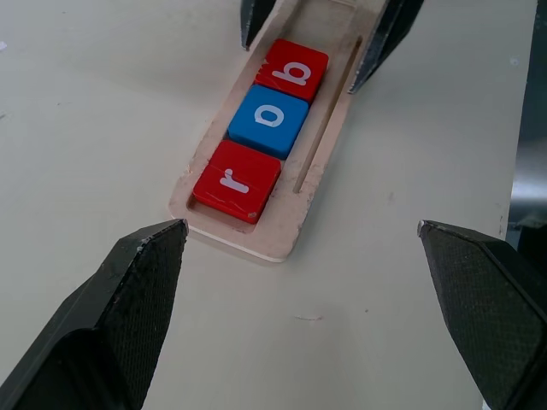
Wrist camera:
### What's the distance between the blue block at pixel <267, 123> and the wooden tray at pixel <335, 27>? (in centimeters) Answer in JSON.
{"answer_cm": 8.2}

